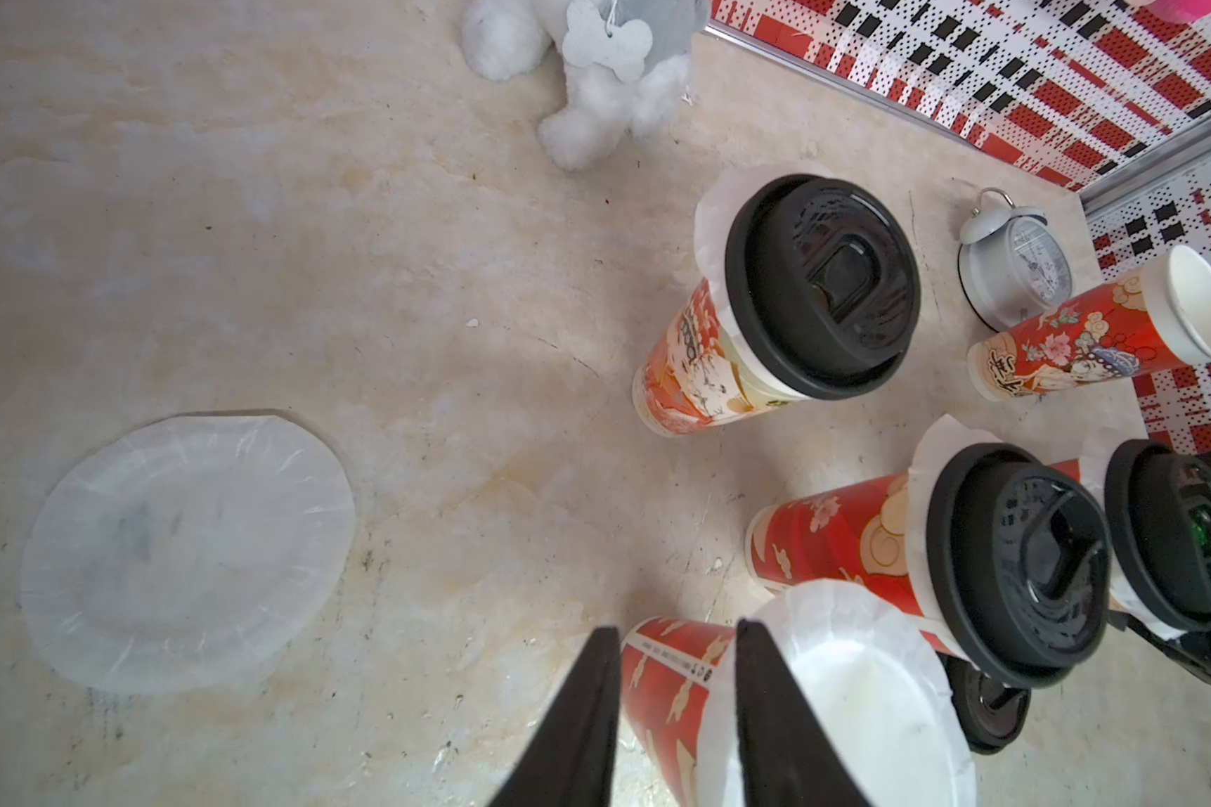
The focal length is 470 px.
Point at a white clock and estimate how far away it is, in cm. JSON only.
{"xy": [1016, 262], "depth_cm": 48.6}
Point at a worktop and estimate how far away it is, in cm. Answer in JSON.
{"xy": [360, 256], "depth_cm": 28.9}
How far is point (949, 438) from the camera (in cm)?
21.3
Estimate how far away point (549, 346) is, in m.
0.321
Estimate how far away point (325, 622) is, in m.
0.237
